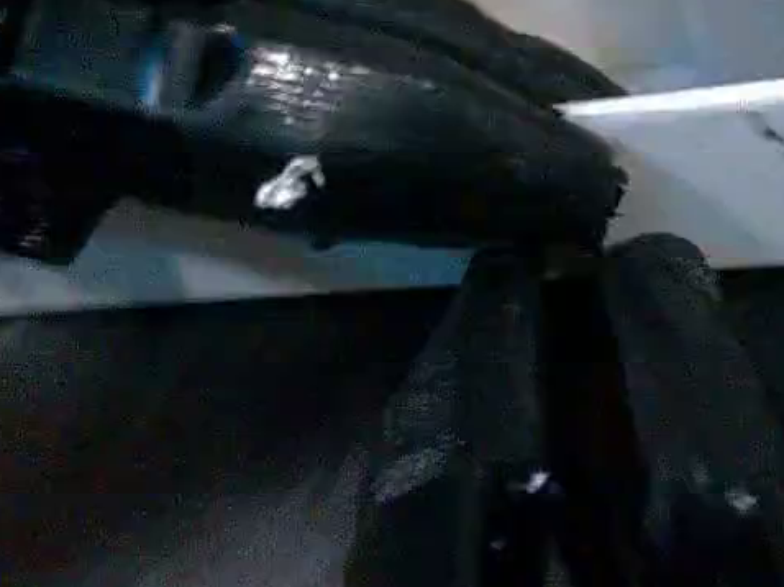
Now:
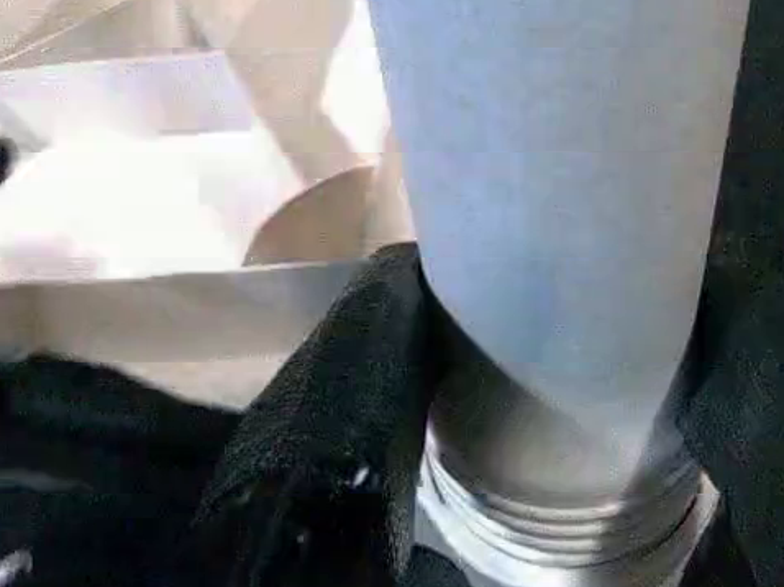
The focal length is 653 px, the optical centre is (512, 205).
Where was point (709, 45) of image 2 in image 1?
moved
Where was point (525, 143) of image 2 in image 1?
out of view
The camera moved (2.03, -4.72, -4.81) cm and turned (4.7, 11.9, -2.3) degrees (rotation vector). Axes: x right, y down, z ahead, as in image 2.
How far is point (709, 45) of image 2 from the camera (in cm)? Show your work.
Match in image 1: it moved, so can't triangulate
Depth by eye ≈ 6.5 cm
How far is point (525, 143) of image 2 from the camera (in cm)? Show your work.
Match in image 1: out of view, so can't triangulate
Depth by eye ≈ 6.6 cm
